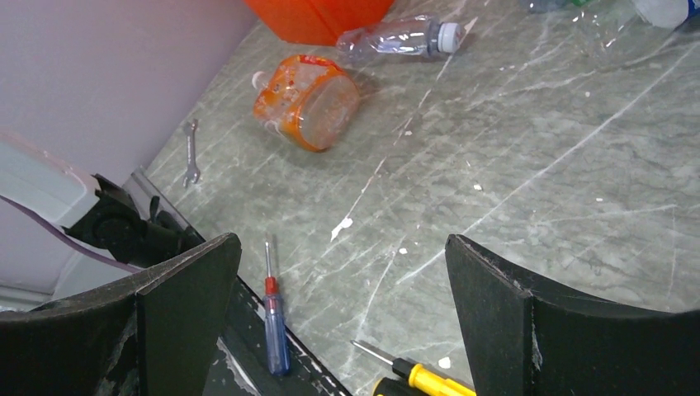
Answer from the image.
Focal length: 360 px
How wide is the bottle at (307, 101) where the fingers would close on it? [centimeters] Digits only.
12.0

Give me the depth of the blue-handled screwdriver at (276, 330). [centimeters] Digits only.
37.0

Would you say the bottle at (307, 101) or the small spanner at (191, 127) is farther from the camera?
small spanner

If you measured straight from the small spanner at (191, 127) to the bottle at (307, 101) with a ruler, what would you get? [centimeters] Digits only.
37.6

